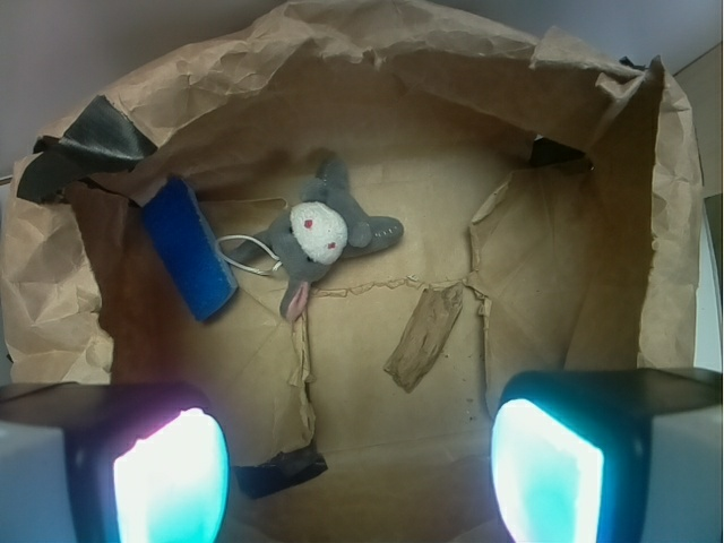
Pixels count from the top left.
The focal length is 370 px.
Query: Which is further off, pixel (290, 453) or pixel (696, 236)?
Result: Pixel (290, 453)
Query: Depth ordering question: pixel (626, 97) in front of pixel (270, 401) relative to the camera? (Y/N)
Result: Y
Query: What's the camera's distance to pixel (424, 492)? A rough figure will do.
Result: 0.21 m
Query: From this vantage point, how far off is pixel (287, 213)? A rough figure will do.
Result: 0.19 m
